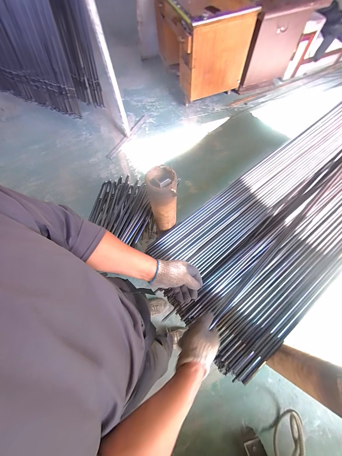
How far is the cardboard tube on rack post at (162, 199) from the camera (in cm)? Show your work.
Opposite edges: (157, 165), (169, 229)
Real size: about 21.9 cm
Size in pixels = sqrt((169 - 157)^2 + (229 - 165)^2) = 65 px
Focal length: about 170 px
Depth = focal length * real size / size in pixels = 170 * 21.9 / 65 = 57.3 cm
